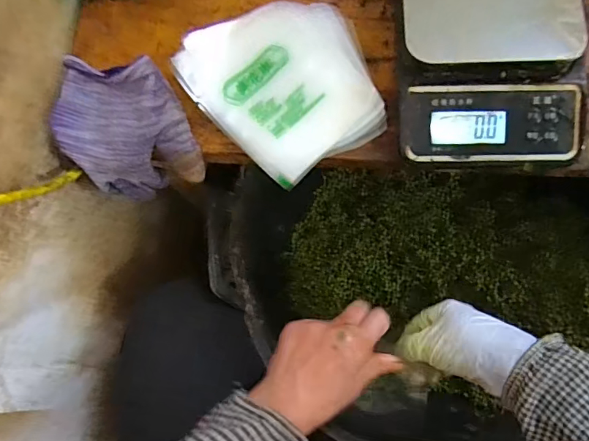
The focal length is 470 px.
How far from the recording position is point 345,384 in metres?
0.348

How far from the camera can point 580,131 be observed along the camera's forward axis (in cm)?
36.2

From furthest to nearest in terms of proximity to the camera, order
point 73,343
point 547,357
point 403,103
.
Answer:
point 73,343
point 403,103
point 547,357

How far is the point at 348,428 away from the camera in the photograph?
1.440ft

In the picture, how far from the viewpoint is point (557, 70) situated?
362 millimetres

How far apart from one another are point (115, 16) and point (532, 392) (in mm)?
493

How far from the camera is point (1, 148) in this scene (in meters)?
0.420

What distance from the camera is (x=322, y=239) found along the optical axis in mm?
637

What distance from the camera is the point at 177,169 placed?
43.0cm

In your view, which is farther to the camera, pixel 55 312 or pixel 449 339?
pixel 55 312

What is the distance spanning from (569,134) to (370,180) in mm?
314

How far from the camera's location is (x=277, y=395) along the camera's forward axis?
1.126ft

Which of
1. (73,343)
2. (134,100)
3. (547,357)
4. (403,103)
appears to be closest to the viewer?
(547,357)

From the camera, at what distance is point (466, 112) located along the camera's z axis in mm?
381

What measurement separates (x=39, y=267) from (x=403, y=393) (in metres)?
0.343

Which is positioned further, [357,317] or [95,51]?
[95,51]

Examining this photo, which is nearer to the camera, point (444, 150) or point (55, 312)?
point (444, 150)

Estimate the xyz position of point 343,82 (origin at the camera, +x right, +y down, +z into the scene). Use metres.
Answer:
(0.046, -0.117, 0.418)

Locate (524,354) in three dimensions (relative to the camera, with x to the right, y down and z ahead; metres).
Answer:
(0.169, 0.098, 0.316)

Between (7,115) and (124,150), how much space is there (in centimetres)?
8.7

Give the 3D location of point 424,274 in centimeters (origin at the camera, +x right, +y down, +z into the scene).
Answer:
(17.1, 7.1, 59.2)

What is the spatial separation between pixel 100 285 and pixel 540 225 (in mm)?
509

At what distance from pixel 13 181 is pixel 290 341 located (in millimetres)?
259
